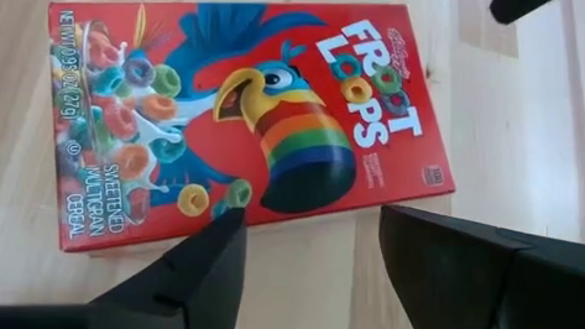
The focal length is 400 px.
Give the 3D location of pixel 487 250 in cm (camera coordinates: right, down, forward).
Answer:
(3.2, 1.4, 6.7)

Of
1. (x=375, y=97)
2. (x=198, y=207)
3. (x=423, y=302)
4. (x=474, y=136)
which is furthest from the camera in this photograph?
(x=474, y=136)

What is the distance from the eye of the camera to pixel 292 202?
0.121 meters

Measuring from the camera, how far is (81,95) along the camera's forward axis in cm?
11.1

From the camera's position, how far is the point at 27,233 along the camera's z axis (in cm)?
13.2

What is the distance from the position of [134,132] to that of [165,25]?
3.7cm

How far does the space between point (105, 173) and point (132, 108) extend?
21 millimetres

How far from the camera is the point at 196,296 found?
63mm

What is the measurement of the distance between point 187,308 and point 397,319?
0.127 m

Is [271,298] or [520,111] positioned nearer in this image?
[271,298]

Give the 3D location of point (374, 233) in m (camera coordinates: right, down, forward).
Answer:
(0.034, 0.029, 0.171)

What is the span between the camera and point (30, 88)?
14.3cm

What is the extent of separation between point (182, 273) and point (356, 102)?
8.9 cm

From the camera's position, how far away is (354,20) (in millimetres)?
144

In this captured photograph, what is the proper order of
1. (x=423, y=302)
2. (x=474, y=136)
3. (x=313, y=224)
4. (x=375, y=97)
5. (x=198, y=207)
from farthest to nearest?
1. (x=474, y=136)
2. (x=313, y=224)
3. (x=375, y=97)
4. (x=198, y=207)
5. (x=423, y=302)

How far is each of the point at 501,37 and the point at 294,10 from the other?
14.4 cm

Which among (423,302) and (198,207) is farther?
(198,207)

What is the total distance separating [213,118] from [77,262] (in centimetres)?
7.1

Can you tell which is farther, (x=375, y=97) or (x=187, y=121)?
(x=375, y=97)

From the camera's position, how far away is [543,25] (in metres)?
0.236

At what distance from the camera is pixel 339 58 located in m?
0.138

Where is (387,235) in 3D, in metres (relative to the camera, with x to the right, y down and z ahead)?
(0.024, 0.018, 0.101)

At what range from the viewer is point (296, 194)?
121mm
